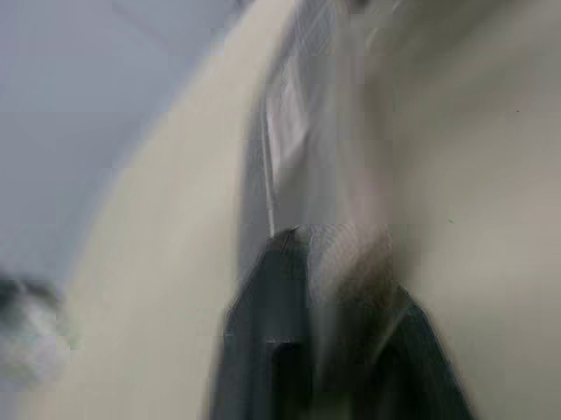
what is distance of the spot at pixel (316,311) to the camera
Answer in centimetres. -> 6.5 centimetres or so.
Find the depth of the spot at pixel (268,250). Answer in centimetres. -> The depth is 7.3 centimetres.
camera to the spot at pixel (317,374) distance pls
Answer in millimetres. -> Estimated at 62 millimetres.
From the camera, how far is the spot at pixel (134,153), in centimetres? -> Looks like 83.2 centimetres.
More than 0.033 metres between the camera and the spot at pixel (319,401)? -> Yes.
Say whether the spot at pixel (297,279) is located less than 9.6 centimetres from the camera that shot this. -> Yes.
